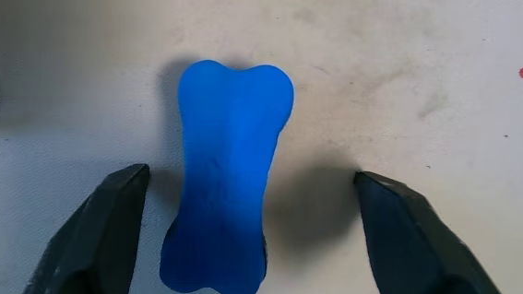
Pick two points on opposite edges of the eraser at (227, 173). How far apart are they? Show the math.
Physical span ≈ 7.0 cm
Edge pixels: (215, 290), (238, 69)
Span in pixels = √((238 - 215)² + (290 - 69)²) = 222 px
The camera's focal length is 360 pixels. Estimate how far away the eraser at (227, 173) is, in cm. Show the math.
Distance from the camera = focal length · physical span / span in pixels = 360 · 7.0 / 222 = 11.4 cm
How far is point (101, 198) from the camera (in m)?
0.090
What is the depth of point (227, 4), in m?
0.121
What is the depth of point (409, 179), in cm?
12.7
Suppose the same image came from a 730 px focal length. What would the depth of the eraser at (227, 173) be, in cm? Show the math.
Distance from the camera = focal length · physical span / span in pixels = 730 · 7.0 / 222 = 23.0 cm
